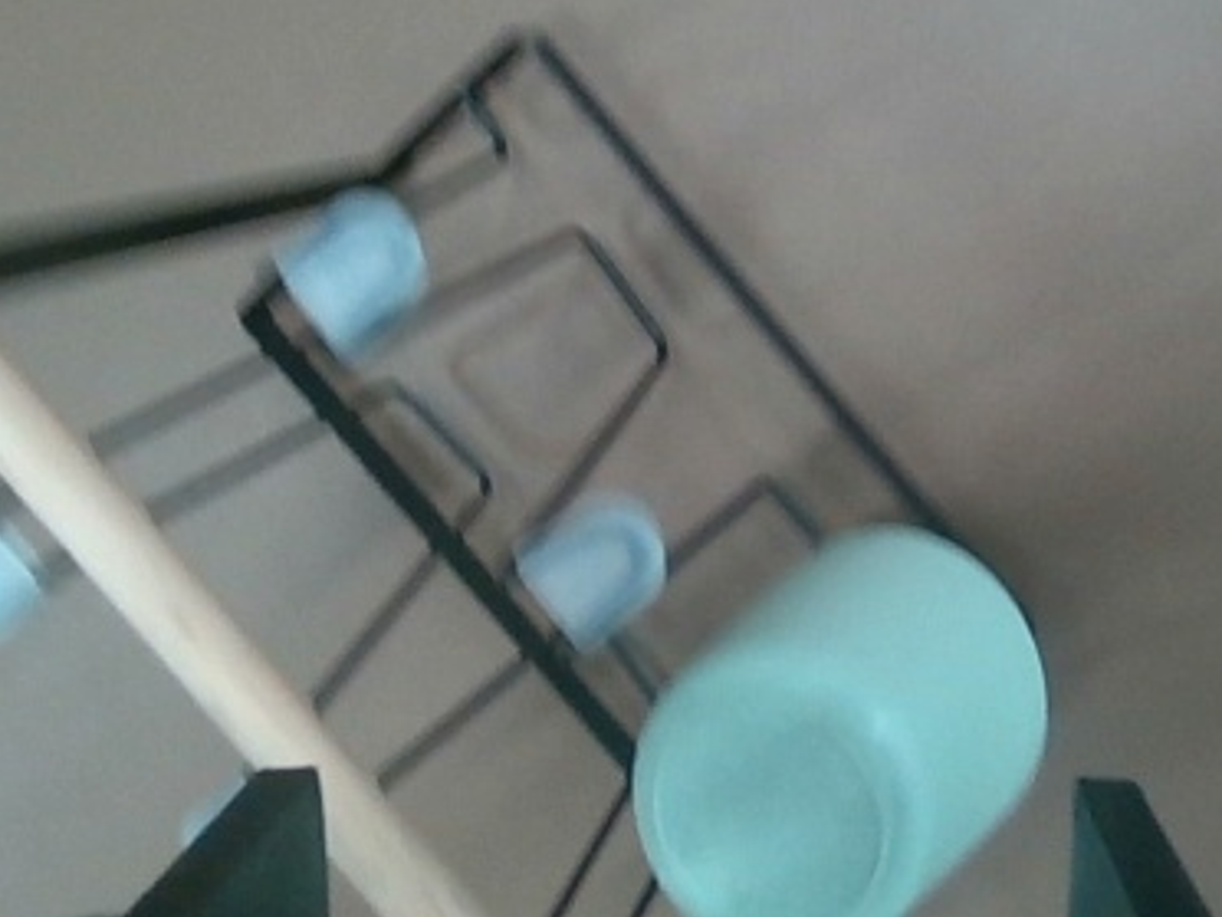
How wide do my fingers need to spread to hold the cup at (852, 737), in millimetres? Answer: 65 millimetres, roughly.
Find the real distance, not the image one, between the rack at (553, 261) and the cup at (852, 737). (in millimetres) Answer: Around 183 millimetres, point to point.
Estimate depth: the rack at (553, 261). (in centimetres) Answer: It's roughly 37.1 centimetres from the lens.
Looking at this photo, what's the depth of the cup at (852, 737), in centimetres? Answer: Approximately 24.0 centimetres.
